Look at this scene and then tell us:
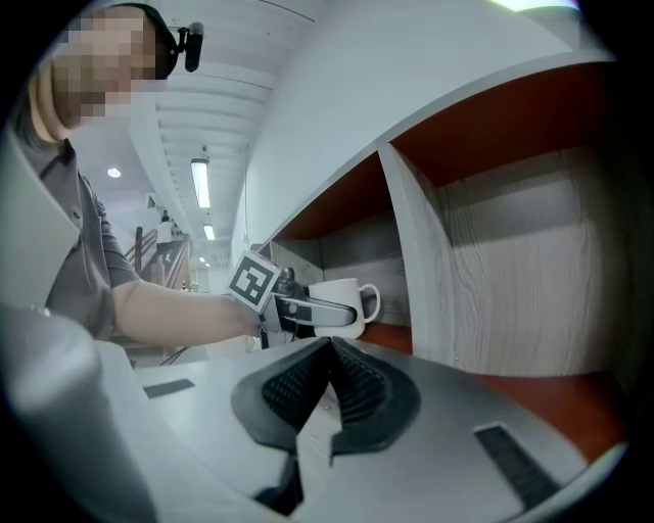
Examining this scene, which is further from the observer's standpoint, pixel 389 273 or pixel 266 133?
pixel 266 133

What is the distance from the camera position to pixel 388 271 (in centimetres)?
25.9

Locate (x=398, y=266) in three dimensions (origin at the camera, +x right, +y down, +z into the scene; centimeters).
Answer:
(11.2, 0.8, 24.4)

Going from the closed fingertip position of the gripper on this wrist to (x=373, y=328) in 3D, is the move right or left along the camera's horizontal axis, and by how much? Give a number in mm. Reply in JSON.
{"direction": "right", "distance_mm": 83}

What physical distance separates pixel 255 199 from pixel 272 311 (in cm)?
120.5

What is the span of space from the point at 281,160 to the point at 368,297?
762 millimetres

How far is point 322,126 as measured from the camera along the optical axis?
40.1 centimetres

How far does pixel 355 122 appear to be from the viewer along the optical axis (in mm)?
297

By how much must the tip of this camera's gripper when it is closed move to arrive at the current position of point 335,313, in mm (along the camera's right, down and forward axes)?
(14, 15, 89)

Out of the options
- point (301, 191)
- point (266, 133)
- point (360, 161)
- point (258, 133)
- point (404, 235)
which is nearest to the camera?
point (404, 235)

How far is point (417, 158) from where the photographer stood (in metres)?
0.121

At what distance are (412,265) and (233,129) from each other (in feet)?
7.326

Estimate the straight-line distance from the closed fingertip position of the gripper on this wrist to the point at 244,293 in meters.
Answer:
0.138

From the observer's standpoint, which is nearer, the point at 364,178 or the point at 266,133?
the point at 364,178

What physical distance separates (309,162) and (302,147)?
0.340ft

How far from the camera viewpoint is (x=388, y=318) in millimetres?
262

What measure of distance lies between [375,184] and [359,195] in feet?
0.099

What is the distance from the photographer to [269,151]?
841 mm

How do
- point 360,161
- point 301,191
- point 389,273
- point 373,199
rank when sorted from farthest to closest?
point 301,191 → point 389,273 → point 373,199 → point 360,161

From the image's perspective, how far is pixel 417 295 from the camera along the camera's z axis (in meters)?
0.101

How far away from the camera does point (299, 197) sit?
54.5 centimetres

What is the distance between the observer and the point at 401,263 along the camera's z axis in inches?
9.44

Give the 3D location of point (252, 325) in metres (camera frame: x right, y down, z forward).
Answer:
(-0.131, 0.109, 0.235)

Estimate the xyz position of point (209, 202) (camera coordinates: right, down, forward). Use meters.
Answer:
(-1.953, -0.950, 2.050)

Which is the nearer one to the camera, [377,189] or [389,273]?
[377,189]

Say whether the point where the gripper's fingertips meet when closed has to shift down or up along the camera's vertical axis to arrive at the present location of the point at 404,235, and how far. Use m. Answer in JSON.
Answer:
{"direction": "up", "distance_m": 0.072}

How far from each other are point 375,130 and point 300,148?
1.214 feet
